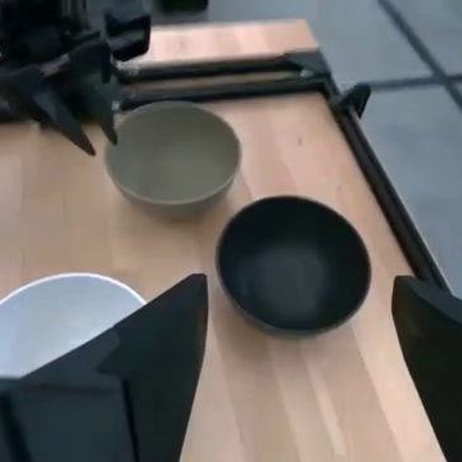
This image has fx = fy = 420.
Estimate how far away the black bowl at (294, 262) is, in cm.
42.3
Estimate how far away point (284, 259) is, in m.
0.469
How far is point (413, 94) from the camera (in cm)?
199.7
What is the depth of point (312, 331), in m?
0.385
